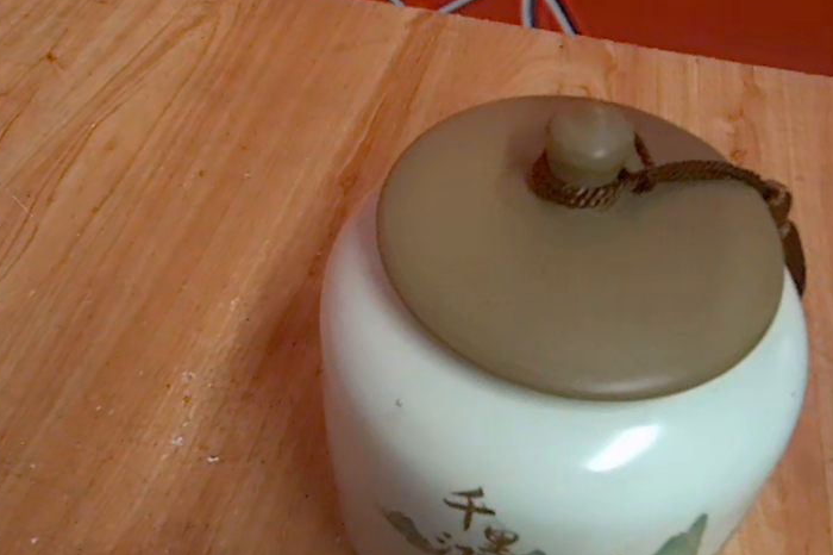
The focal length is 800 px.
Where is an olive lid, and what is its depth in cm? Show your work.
Location: (603, 287)
Endpoints: (385, 182), (775, 312)
Span in the image = √((775 - 385)² + (312 - 182)²) = 411 px
True span ≈ 9.5 cm
Depth = focal length · true span / span in the image = 800 · 9.5 / 411 = 18.5 cm
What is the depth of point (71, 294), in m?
0.311
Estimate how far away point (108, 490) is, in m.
0.260
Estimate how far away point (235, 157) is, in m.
0.368
